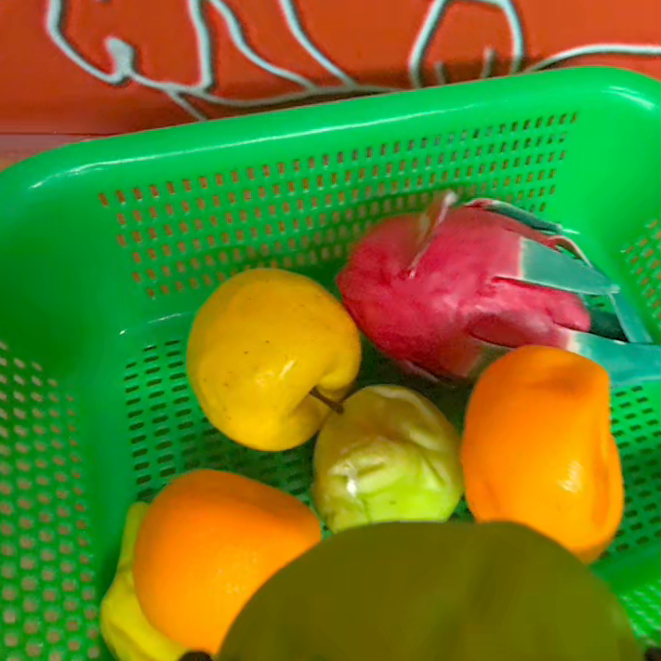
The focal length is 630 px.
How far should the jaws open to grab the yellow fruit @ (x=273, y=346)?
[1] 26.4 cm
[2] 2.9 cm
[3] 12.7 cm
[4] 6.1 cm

4

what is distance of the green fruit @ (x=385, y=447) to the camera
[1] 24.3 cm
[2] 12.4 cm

1

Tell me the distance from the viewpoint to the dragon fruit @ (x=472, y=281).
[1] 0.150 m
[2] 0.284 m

2

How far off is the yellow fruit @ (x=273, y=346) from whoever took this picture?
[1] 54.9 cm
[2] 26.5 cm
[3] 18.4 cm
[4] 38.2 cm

2

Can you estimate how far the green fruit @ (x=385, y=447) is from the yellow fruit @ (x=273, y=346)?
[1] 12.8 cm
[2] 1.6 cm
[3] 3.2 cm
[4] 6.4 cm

4

